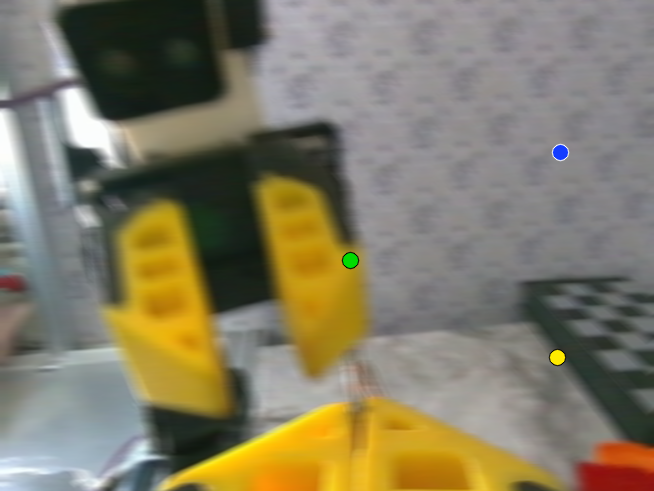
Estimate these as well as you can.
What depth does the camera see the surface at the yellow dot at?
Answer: Approx. 67.1 centimeters.
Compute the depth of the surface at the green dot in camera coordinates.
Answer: Approx. 14.6 centimeters.
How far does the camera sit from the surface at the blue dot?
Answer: Approx. 74.1 centimeters.
